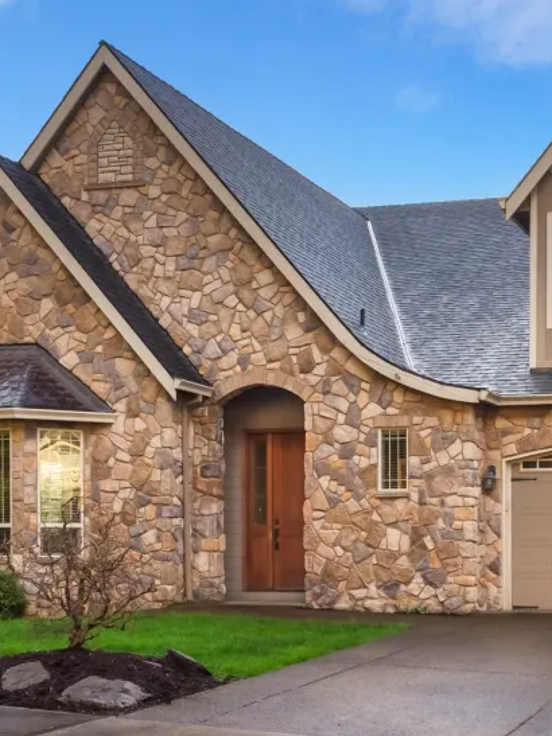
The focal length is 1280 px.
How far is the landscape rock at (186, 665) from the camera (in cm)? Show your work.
Edge pixels: (165, 654), (213, 676)
Physical size ≈ 43.9 cm
Apparent size = √((213 − 165)² + (676 − 654)²) = 53 px
Distance = focal length × physical size ÷ apparent size = 1280 × 43.9 ÷ 53 = 1060.2 cm
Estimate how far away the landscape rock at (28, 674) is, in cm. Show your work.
Edge pixels: (0, 688), (48, 671)
Physical size ≈ 39.5 cm
Apparent size = √((48 − 0)² + (688 − 671)²) = 51 px
Distance = focal length × physical size ÷ apparent size = 1280 × 39.5 ÷ 51 = 991.4 cm
